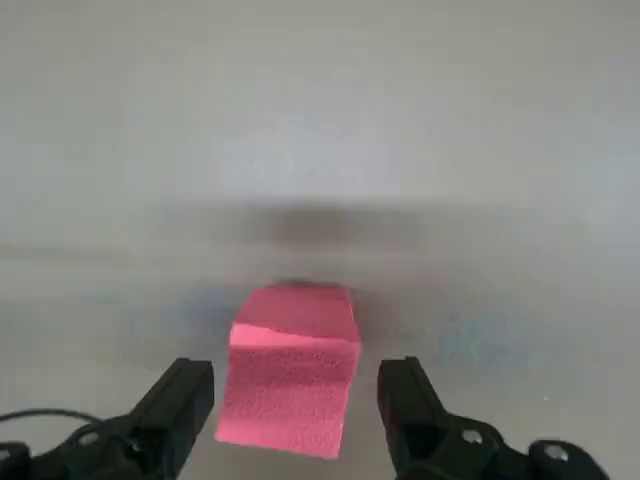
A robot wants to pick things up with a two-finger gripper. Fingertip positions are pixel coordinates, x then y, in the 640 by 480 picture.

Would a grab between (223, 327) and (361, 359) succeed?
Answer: Yes

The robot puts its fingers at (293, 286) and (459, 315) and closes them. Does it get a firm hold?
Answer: No

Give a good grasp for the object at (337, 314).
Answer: [[214, 352], [364, 377]]

